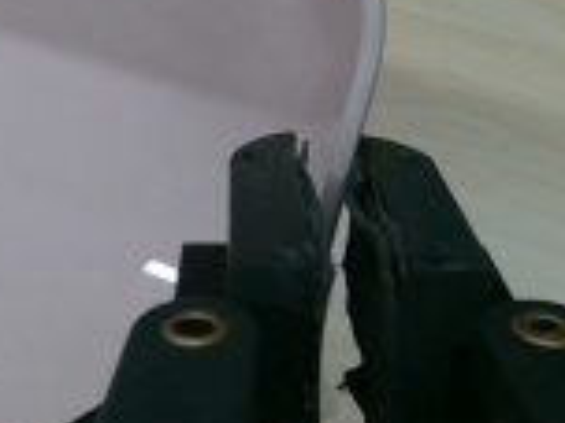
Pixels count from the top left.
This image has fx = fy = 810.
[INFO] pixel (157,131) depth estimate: 16.5 centimetres
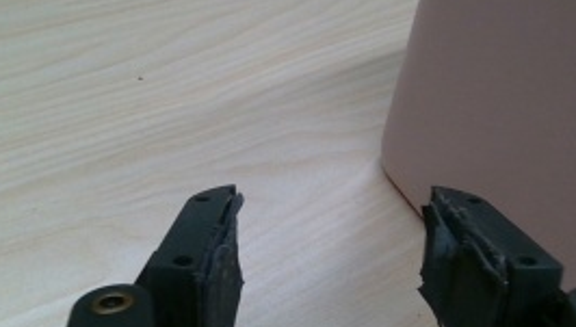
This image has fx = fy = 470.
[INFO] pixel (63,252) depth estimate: 18.0 centimetres
